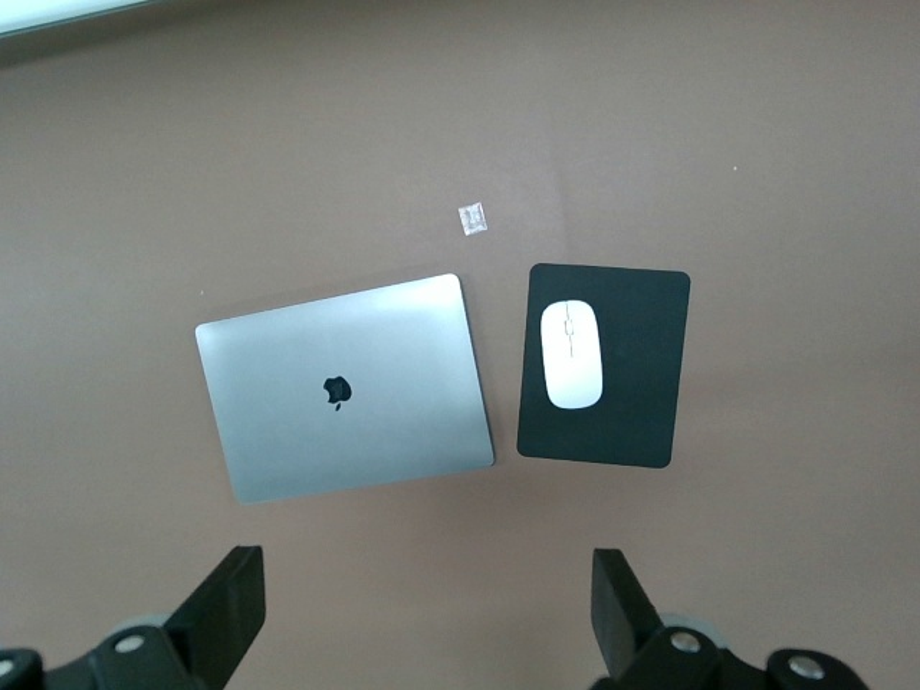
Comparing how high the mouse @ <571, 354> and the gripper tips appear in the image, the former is higher.
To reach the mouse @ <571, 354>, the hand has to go right.
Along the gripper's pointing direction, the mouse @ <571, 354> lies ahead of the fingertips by 0.412 metres.
